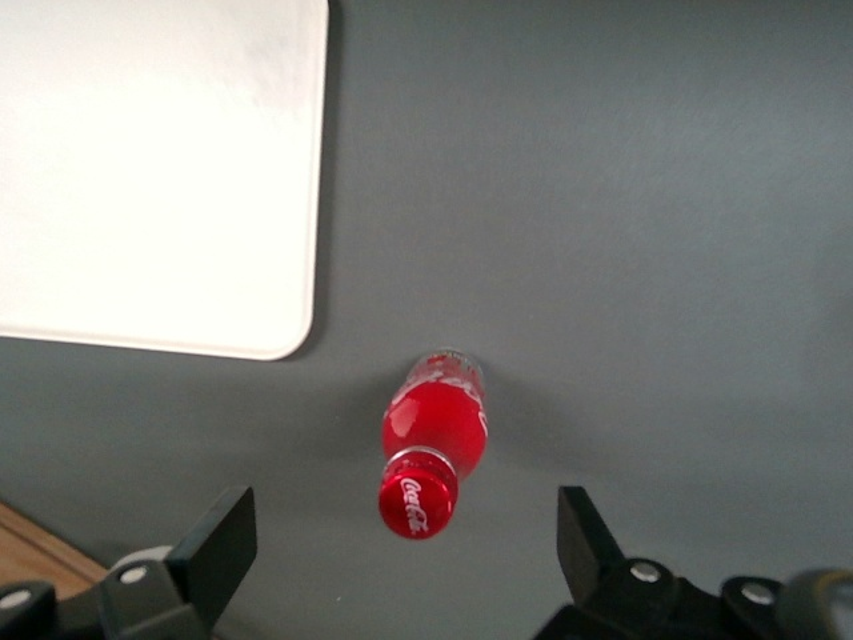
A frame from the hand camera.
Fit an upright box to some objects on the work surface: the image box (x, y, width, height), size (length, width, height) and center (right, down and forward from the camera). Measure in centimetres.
- red coca-cola bottle: [379, 349, 109, 191]; [4.5, 4.0, 17.5]; [0.7, 4.4, 26.0] cm

